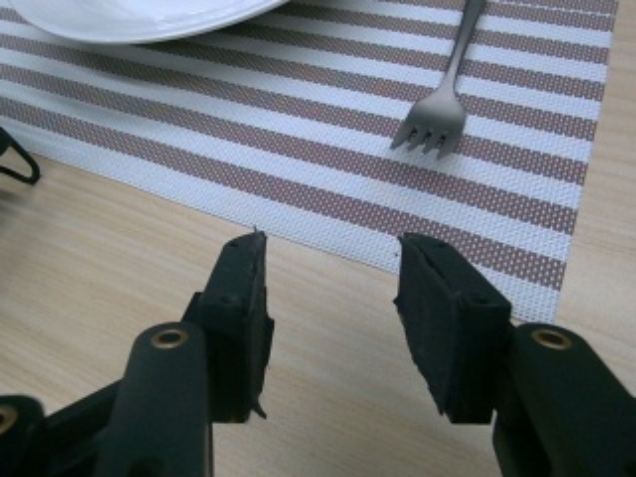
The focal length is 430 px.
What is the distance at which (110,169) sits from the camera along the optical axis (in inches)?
7.66

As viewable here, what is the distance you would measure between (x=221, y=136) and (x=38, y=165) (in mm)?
91

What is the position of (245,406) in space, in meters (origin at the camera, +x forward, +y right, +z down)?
(0.074, -0.013, 0.029)

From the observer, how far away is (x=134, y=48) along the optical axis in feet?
0.78

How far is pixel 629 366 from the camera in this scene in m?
0.14

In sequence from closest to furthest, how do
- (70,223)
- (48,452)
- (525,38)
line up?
(48,452)
(70,223)
(525,38)

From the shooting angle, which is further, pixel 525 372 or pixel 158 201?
pixel 158 201

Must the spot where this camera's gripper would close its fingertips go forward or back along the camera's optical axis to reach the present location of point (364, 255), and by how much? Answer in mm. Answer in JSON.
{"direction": "forward", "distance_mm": 48}

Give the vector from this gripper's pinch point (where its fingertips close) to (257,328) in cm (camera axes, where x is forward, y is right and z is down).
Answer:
(-3.4, -1.4, 1.0)

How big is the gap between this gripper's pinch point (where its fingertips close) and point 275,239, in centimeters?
5.9

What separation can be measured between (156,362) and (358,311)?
0.10 metres

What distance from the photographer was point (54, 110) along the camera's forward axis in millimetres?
219

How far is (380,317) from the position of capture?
0.490 feet

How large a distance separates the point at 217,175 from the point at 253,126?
30 millimetres

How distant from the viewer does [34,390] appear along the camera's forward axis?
0.484 ft

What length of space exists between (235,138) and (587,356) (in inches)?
6.48

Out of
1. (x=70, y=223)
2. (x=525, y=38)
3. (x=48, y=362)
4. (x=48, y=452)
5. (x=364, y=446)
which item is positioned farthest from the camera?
(x=525, y=38)

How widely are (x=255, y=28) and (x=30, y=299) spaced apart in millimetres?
174

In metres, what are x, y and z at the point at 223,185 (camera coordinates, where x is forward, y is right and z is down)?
(0.183, -0.041, -0.023)

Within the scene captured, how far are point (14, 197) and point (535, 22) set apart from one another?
0.26 metres

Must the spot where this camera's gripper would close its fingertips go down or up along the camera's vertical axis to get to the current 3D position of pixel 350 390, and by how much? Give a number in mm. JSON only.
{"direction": "down", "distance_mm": 42}

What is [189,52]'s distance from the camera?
230mm

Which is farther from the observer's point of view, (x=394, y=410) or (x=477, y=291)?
(x=394, y=410)

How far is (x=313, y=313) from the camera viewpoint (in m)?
0.15

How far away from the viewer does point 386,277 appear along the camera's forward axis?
15.6 centimetres

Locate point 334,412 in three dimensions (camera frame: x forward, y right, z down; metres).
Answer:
(0.136, 0.005, 0.055)
